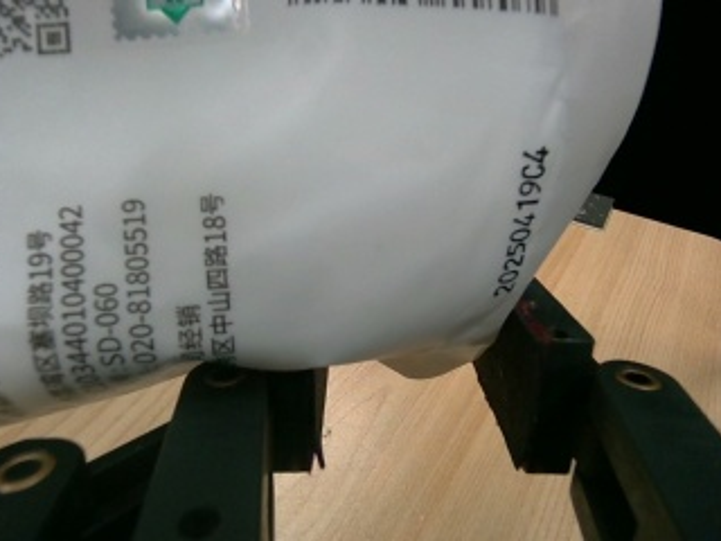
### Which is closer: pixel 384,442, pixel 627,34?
pixel 627,34

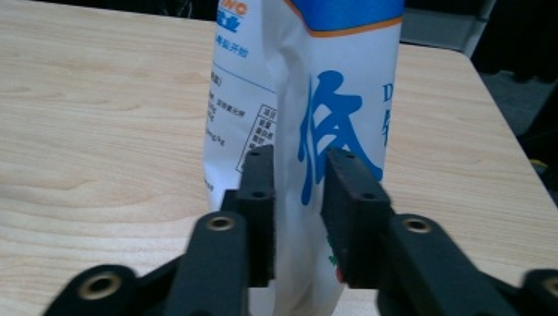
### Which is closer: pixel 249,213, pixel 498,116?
pixel 249,213

